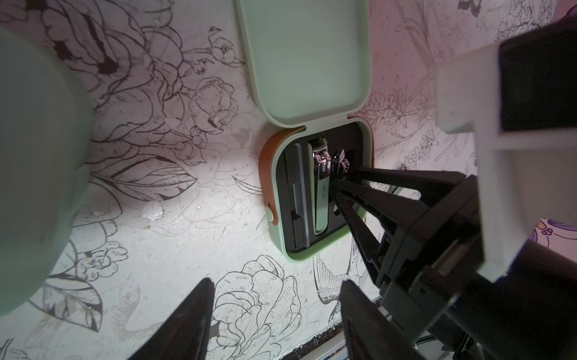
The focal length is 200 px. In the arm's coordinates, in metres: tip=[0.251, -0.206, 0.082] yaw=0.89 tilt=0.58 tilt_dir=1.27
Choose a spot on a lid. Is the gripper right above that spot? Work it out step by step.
Lid: pixel (307, 49)
Spot straight below the gripper: (229, 226)
Offset right in the image ≈ 0.063 m
Offset up in the image ≈ 0.119 m
Image right, in the arm's axes = (cos(yaw), sin(yaw)) = (cos(0.89), sin(0.89)) = (0.629, 0.777)
Image up, in the arm's axes = (-sin(yaw), cos(yaw)) = (-0.777, 0.629)
Move = offset right × image right + offset up × image up = 0.063 × (0.629, 0.777) + 0.119 × (-0.777, 0.629) = (-0.053, 0.124) m
Goal = tip + move = (0.251, -0.206) + (-0.053, 0.124) = (0.198, -0.082) m
Distance to move = √((-0.053)² + 0.124²) = 0.135 m
Lined up (within 0.02 m)? 0.135 ≥ 0.02, so no
